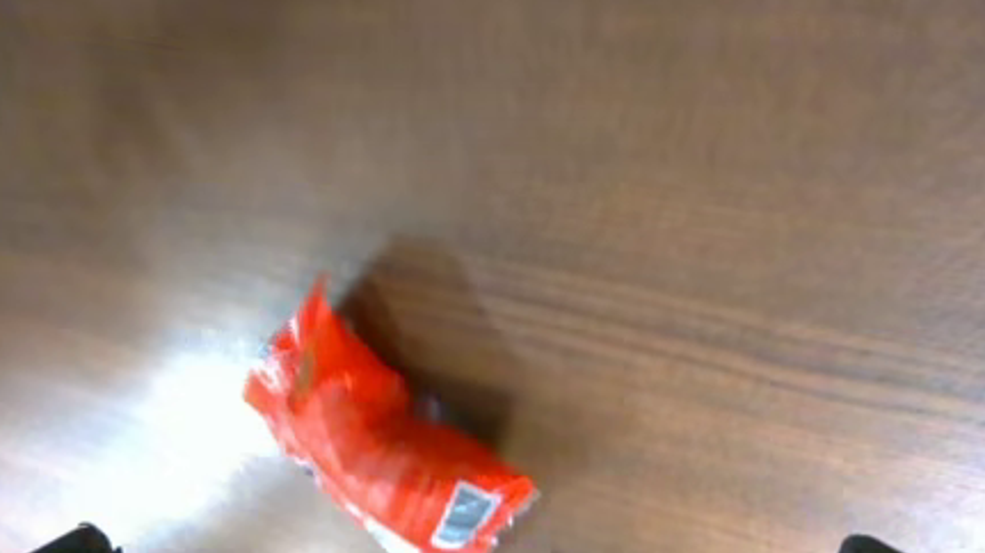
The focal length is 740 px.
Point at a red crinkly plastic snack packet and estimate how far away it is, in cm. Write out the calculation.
Position in the image: (423, 485)
Edges: (274, 338), (492, 547)
Span in the image = √((492 - 274)² + (547 - 338)²) = 302 px
Physical span ≈ 14.8 cm
Depth = focal length · physical span / span in the image = 740 · 14.8 / 302 = 36.3 cm
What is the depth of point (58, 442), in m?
0.54
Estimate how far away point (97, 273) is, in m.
0.48
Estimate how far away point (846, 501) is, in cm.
30.0
